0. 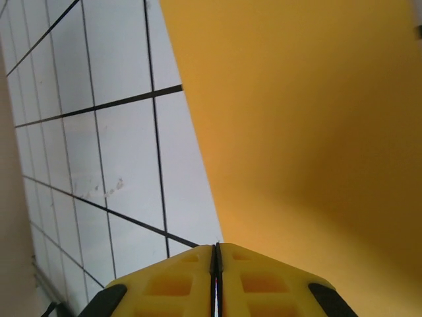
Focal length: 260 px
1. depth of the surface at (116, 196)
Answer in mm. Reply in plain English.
The camera is 241 mm from the surface at (116, 196).
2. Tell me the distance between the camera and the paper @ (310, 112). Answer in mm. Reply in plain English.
Around 104 mm.
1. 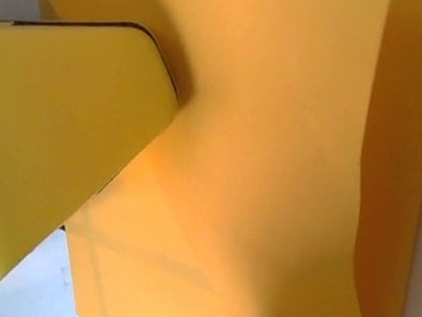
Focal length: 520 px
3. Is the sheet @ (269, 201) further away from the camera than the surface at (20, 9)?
nope
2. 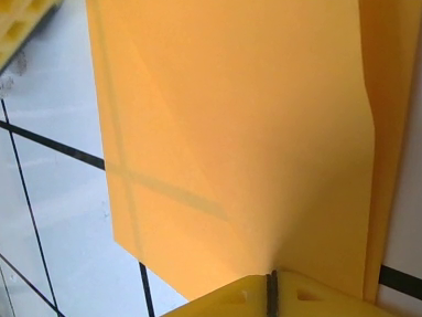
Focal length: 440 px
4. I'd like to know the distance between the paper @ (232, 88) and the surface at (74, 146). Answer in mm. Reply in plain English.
Somewhere around 88 mm.
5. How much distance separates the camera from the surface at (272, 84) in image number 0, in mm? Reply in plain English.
Approximately 114 mm.
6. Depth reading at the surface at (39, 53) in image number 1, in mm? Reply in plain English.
Around 73 mm.
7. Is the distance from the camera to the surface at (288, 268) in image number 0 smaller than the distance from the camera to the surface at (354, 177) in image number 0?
yep
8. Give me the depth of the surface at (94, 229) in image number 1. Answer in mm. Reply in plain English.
Its depth is about 129 mm.
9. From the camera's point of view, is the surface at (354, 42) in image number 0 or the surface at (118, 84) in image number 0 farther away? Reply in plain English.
It would be the surface at (118, 84) in image number 0.
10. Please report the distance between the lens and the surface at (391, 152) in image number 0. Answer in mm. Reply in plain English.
I'd say 87 mm.
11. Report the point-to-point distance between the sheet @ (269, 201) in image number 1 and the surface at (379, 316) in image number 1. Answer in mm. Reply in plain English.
Roughly 24 mm.
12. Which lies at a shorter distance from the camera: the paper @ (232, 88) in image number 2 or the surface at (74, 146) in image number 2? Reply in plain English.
Closer: the paper @ (232, 88) in image number 2
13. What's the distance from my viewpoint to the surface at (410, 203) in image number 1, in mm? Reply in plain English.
The camera is 65 mm from the surface at (410, 203) in image number 1.
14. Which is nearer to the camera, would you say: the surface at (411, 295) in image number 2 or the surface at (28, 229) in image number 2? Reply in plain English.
the surface at (411, 295) in image number 2
